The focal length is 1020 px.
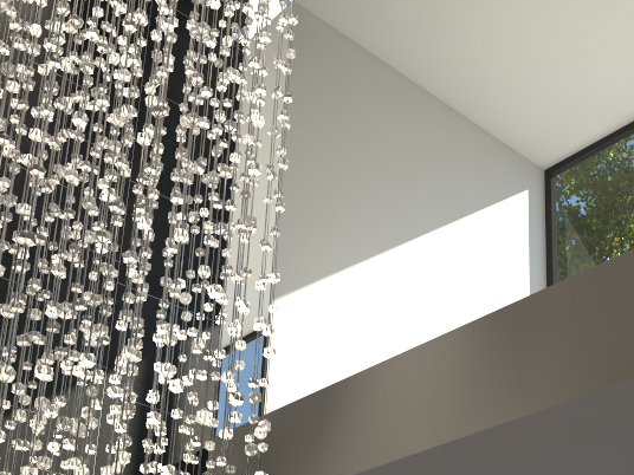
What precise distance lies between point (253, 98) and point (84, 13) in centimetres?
193

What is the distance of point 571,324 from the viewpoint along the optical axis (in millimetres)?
3761

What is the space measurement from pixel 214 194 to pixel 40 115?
0.62 meters

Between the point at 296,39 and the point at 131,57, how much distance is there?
2.86 m

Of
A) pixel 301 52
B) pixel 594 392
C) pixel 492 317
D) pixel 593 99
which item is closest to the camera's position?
pixel 594 392

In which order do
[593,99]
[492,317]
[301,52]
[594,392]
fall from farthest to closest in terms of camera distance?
[593,99] → [301,52] → [492,317] → [594,392]

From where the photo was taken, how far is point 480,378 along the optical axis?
4037 millimetres

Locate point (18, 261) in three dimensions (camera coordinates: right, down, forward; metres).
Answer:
(-0.87, 0.08, 3.17)

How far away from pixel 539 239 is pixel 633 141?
35.6 inches

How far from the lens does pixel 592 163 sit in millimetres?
7427

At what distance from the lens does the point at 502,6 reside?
6.49m

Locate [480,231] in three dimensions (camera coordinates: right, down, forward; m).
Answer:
(1.09, -0.05, 6.99)

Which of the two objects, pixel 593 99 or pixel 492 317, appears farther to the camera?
pixel 593 99

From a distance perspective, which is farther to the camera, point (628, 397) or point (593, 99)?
point (593, 99)

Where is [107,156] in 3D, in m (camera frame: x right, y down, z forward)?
(-0.77, -0.27, 4.07)

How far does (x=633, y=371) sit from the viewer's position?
11.3 ft

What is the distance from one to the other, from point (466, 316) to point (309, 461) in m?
2.14

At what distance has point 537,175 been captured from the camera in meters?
7.69

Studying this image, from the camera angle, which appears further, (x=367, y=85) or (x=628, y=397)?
(x=367, y=85)

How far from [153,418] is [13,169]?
961mm

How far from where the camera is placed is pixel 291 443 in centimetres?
493

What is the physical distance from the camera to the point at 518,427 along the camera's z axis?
3.86 m

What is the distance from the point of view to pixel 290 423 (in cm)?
500
